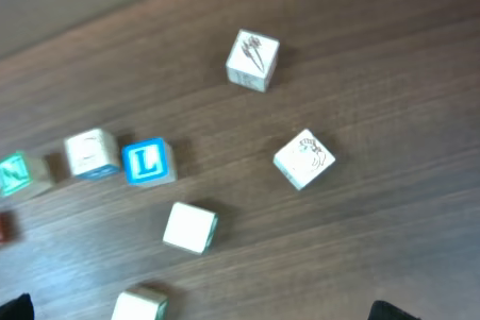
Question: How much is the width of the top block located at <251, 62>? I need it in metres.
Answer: Roughly 0.034m

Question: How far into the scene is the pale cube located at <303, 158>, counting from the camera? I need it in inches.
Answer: Roughly 9.6in

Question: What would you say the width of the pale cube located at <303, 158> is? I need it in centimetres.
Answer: Roughly 3.3cm

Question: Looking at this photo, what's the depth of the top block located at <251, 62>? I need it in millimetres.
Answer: Roughly 256mm

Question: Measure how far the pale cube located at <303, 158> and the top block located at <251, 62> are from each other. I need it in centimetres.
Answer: Roughly 8.2cm

